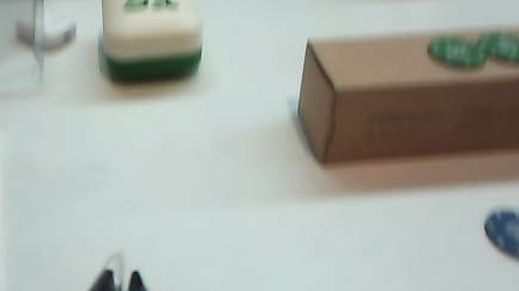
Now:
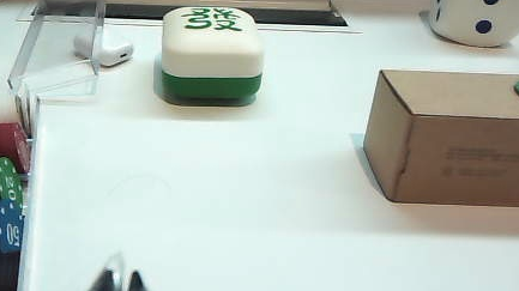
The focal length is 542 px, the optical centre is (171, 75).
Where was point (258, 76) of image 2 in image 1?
[198, 49]
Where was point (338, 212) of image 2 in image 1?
[276, 182]
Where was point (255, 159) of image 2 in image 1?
[200, 136]
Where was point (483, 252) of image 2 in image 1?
[402, 205]
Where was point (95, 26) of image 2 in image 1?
[35, 9]
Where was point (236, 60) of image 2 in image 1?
[176, 39]
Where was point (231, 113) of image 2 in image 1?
[175, 88]
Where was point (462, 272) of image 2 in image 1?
[382, 228]
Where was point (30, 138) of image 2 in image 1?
out of view
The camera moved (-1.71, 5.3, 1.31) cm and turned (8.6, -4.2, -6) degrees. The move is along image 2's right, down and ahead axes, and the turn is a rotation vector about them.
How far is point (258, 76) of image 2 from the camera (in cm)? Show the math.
Match in image 1: (198, 49)
Lens distortion: small
Without the rotation = (198, 49) rotated by (-8.6, 4.2, 6) degrees = (237, 136)
Disparity in y = 136 - 76 = 60 px
Pixels from centre = 136 - 75 = 61 px
Depth = (focal length * move down - pixels from centre * move ahead) / disparity = (542 * 5.3 - 61 * 1.31) / 60 = (2872.6 - 79.91) / 60 = 2792.69 / 60 = 46.5 cm
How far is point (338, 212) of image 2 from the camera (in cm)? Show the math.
Match in image 1: (276, 182)
Lens distortion: small
Without the rotation = (276, 182) rotated by (-8.6, 4.2, 6) degrees = (307, 286)
Disparity in y = 286 - 212 = 74 px
Pixels from centre = 286 - 75 = 211 px
Depth = (focal length * move down - pixels from centre * move ahead) / disparity = (542 * 5.3 - 211 * 1.31) / 74 = (2872.6 - 276.41) / 74 = 2596.19 / 74 = 35.1 cm
